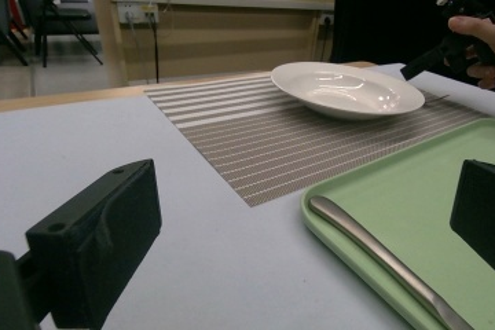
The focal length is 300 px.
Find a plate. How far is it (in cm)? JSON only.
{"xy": [347, 92], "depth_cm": 47.7}
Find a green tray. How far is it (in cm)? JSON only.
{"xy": [396, 193], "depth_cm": 26.6}
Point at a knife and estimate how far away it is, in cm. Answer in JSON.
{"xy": [323, 206], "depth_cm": 22.8}
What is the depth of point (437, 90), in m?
0.570
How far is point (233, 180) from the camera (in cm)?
26.3
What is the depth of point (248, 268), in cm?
18.7
